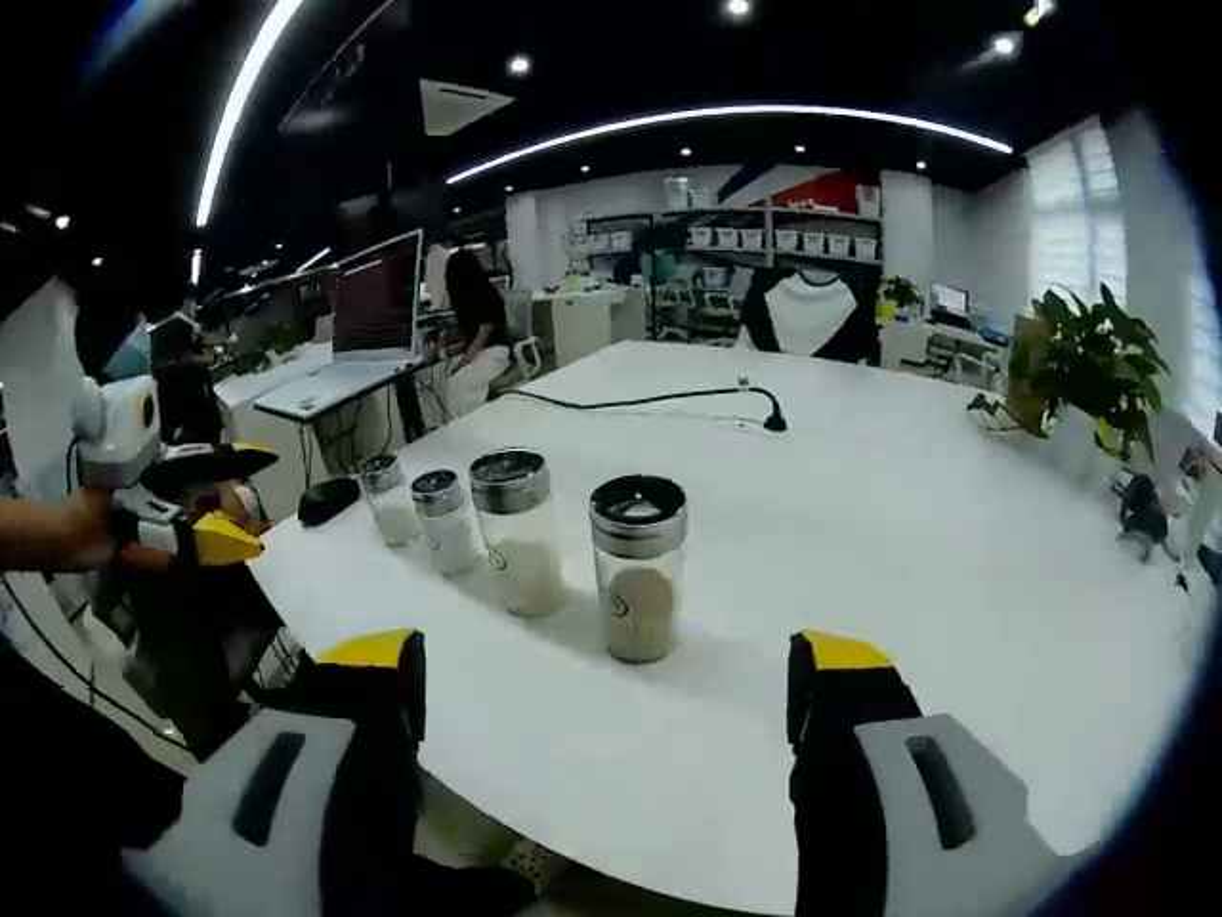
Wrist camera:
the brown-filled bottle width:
2.0 in
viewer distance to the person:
81.7 in
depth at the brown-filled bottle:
8.5 in
